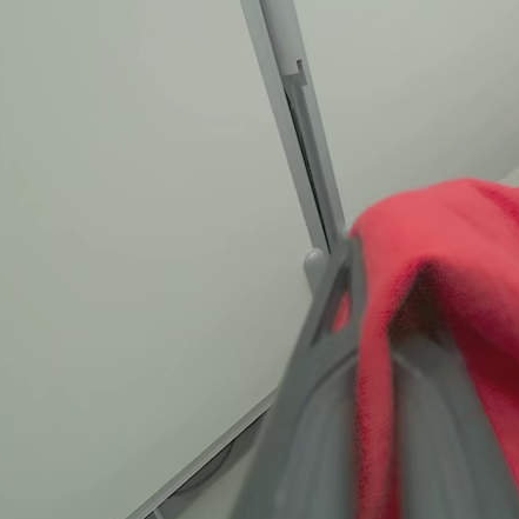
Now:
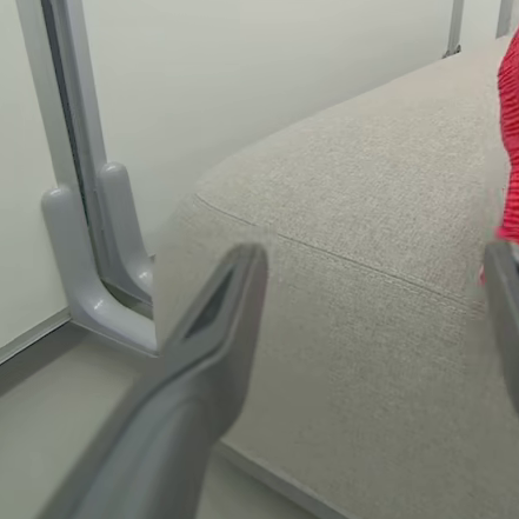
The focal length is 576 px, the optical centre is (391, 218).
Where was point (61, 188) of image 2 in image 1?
[317, 251]
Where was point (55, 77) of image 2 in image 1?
[304, 164]
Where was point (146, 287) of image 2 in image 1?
hidden
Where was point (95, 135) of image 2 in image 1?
[336, 204]
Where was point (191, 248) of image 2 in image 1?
hidden
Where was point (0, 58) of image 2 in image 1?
[267, 160]
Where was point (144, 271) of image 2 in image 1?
hidden
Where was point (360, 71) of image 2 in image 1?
out of view
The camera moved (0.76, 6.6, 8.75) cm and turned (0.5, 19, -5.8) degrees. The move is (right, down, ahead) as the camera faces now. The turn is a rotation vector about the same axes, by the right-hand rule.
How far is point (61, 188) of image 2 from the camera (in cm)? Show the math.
Match in image 1: (317, 251)
Lens distortion: small
Corrected for the turn = (317, 251) rotated by (-0.5, -19, 5.8) degrees = (103, 241)
Shift in y = 241 − 188 = 53 px
Pixels from centre = 241 − 218 = 23 px
Depth = (focal length × move down − pixels from centre × move ahead) ÷ shift = (576 × 6.6 − 23 × 8.75) ÷ 53 = (3801.6 − 201.25) ÷ 53 = 3600.35 ÷ 53 = 67.9 cm
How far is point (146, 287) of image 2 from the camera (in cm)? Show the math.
Match in image 1: hidden, so can't triangulate
Estimated depth ≈ 79.4 cm
